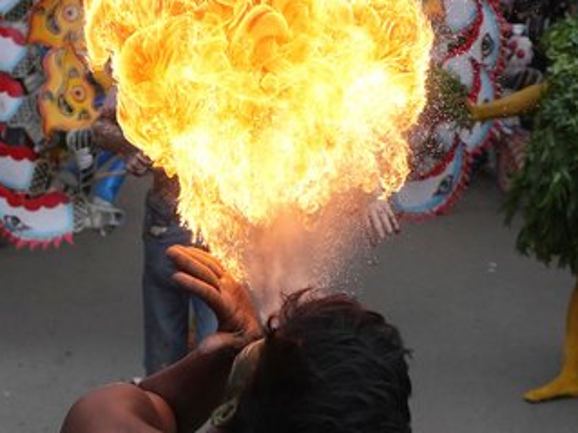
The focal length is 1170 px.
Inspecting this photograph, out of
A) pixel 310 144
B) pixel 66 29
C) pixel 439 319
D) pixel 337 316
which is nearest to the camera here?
pixel 337 316

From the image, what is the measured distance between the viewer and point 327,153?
2.47m

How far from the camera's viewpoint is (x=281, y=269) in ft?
7.71

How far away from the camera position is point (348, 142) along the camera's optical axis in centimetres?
252

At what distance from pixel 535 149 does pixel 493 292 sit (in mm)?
1926

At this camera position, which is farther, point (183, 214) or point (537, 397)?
point (537, 397)

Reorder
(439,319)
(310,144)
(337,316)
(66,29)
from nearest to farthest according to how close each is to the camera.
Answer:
(337,316) → (310,144) → (66,29) → (439,319)

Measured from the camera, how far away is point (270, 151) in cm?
241

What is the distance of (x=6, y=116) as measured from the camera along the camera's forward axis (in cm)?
497

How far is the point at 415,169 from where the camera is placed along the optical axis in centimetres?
429

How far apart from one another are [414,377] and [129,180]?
4.28m

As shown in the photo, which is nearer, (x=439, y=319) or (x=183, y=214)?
(x=183, y=214)

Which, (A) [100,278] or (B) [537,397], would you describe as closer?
(B) [537,397]

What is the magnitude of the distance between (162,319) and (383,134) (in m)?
1.41

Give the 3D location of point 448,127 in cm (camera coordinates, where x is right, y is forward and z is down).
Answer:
(59, 435, -33)

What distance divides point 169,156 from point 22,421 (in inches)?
91.3

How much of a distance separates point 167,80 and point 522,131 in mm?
6332

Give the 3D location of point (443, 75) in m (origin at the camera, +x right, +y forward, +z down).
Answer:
(0.57, 4.32, -0.52)

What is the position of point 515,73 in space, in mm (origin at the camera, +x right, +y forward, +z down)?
(1573, 8105, -994)

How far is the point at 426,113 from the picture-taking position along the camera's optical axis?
4.25 metres

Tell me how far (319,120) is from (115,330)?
11.2ft

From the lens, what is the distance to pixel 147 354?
3878 millimetres

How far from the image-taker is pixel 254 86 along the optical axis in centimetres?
243
